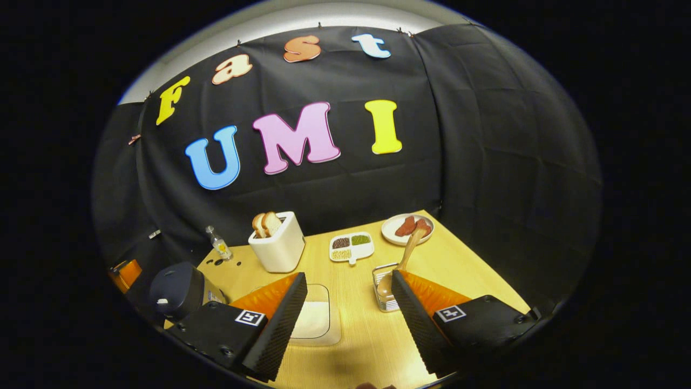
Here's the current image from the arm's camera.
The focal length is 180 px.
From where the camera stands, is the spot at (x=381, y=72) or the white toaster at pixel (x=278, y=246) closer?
white toaster at pixel (x=278, y=246)
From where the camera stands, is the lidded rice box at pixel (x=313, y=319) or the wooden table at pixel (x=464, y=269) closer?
lidded rice box
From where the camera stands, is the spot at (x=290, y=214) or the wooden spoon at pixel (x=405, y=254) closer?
wooden spoon at pixel (x=405, y=254)
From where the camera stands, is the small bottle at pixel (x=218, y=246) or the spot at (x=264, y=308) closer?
spot at (x=264, y=308)
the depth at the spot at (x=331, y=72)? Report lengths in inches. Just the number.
24.9
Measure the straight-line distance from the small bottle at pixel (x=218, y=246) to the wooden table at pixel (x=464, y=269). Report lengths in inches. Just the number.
36.5
